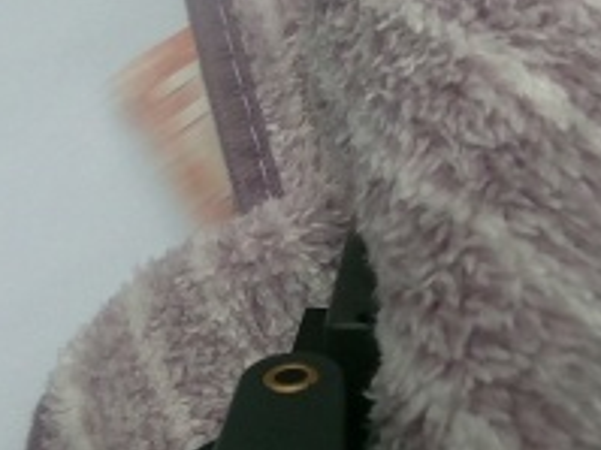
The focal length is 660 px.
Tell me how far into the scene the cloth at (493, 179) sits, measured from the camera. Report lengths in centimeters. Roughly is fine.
Around 7 centimeters
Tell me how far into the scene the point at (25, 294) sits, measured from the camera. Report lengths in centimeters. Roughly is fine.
Around 16 centimeters
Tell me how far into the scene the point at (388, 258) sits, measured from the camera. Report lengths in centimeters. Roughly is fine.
Around 8 centimeters
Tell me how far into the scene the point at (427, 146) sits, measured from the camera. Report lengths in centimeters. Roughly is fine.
Around 7 centimeters
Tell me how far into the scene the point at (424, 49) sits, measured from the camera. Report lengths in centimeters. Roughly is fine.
Around 8 centimeters
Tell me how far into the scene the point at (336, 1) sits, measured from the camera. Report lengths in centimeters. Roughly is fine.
Around 9 centimeters
